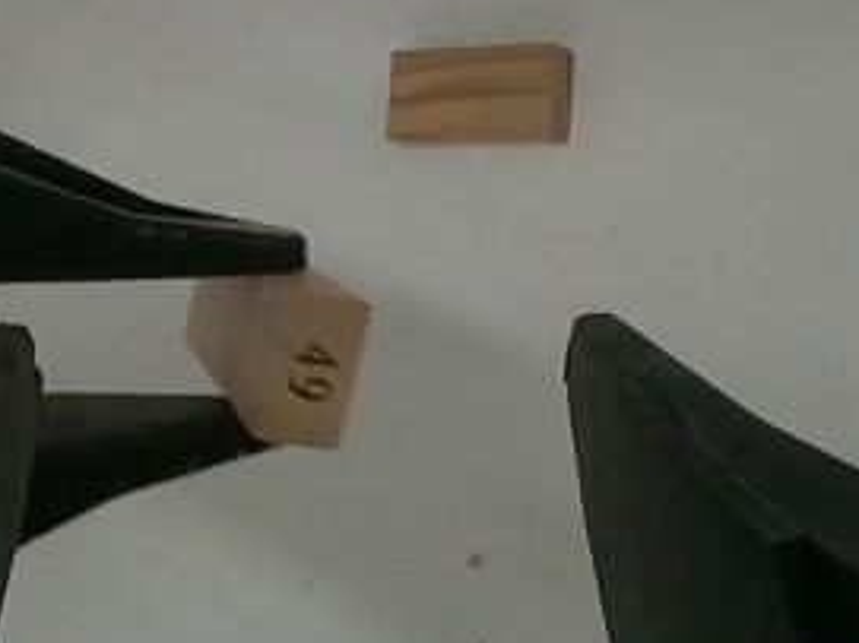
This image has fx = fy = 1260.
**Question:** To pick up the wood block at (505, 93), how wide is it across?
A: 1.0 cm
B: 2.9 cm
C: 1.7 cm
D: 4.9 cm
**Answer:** B

